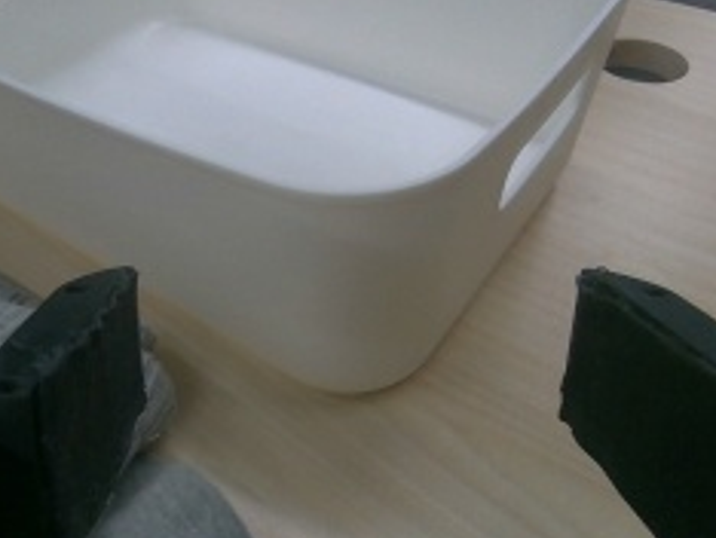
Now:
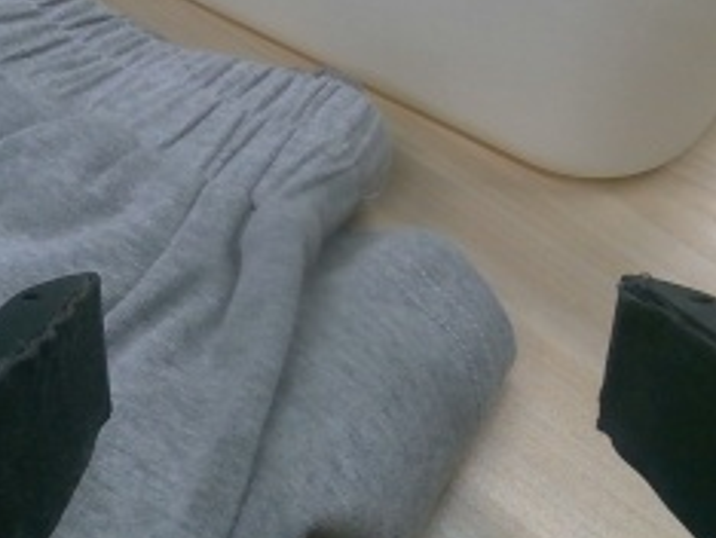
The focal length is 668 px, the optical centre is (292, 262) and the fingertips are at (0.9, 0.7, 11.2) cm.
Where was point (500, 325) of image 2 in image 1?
out of view
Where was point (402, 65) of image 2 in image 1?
[191, 301]
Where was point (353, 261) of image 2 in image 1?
[128, 507]
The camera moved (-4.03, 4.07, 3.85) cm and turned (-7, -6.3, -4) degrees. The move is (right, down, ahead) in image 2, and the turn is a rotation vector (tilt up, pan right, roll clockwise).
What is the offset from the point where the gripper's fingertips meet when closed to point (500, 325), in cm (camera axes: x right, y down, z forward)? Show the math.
Match in image 1: out of view, so can't triangulate
Estimated depth ≈ 13.9 cm
Right of the camera = (x − centre x) × depth / focal length = (500 − 292) × 13.9 / 668 = 4.3 cm
Down from the camera = (y − centre y) × depth / focal length = (325 − 262) × 13.9 / 668 = 1.3 cm
From the fingertips = (right, down, depth) − fingertips = (4.3, 1.3, 13.9) − (0.9, 0.7, 11.2) = (3.4, 0.6, 2.7) cm
If I closed now, would that point be between the fingertips? no
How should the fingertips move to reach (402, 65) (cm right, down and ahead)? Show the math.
Match in image 1: (191, 301)
Lens distortion: small
With the camera's turn undone = (191, 301) rotated by (7, 6.3, 4) degrees = (266, 215)
Shift in y = 215 − 65 = 150 px
Pixels from centre = 215 − 262 = -47 px
Depth = (focal length × move down − pixels from centre × move ahead) / shift = (668 × 4.07 − (-47) × 3.85) / 150 = (2718.76 − (-180.95)) / 150 = 2899.71 / 150 = 19.3 cm
Right of the camera = (x − centre x) × depth / focal length = (402 − 292) × 19.3 / 668 = 3.2 cm
Down from the camera = (y − centre y) × depth / focal length = (65 − 262) × 19.3 / 668 = -5.7 cm
From the fingertips = (right, down, depth) − fingertips = (3.2, -5.7, 19.3) − (0.9, 0.7, 11.2) = (2.3, -6.4, 8.1) cm
If I closed now, would that point be between the fingertips? no
